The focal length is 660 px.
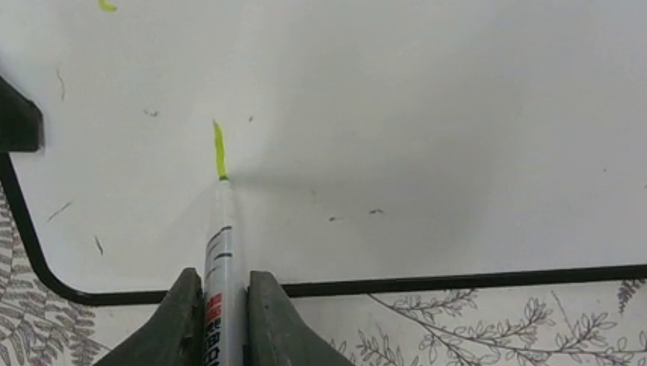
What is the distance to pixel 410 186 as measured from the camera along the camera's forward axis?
8.29 inches

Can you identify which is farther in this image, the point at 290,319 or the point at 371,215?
the point at 371,215

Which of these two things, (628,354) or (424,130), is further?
(628,354)

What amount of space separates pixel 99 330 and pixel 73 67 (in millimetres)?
107

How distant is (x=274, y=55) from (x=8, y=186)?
10.0 cm

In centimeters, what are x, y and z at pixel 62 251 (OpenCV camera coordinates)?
(-9.2, 2.4, 21.9)

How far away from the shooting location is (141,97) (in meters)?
0.193

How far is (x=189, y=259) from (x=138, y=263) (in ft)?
0.061

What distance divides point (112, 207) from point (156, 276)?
30 mm

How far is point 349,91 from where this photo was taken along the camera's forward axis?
194mm

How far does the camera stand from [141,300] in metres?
0.230

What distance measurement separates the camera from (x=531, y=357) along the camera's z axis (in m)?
0.244

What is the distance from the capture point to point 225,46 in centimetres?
18.6

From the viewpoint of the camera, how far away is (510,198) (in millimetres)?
213

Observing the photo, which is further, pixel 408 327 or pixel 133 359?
pixel 408 327

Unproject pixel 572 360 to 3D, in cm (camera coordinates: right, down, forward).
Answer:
(8.7, 6.3, 24.4)

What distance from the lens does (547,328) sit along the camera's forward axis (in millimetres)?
248
